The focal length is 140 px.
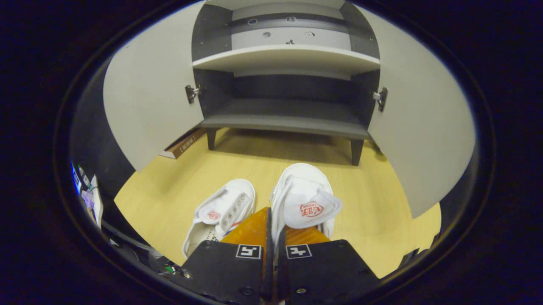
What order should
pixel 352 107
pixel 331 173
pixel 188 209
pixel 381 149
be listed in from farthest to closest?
1. pixel 352 107
2. pixel 331 173
3. pixel 188 209
4. pixel 381 149

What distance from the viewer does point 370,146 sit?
40.5cm

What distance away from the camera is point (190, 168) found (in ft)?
1.187

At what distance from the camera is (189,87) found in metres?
0.259

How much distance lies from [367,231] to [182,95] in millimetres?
545

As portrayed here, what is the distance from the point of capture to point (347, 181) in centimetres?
29.8

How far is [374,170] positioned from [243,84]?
0.599 metres

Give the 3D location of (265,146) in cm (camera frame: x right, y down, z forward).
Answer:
(-2.0, -3.4, 43.0)

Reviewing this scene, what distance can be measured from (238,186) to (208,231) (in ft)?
0.400

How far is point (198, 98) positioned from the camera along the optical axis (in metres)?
0.301

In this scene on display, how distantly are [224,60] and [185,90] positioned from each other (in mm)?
130

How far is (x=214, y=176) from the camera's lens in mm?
339

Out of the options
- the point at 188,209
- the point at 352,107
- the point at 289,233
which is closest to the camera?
the point at 289,233

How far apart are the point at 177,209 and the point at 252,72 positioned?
588mm

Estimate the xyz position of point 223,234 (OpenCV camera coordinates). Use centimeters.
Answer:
(-7.3, 13.4, 16.1)

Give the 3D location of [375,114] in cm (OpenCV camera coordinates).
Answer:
(22.8, -10.4, 22.3)

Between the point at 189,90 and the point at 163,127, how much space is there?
129mm

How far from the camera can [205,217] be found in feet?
0.558

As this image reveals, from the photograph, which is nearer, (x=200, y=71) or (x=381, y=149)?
(x=381, y=149)

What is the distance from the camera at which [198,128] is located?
19.36 inches

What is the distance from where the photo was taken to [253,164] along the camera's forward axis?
366mm

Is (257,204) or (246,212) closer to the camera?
(246,212)

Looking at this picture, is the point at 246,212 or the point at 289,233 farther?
the point at 246,212
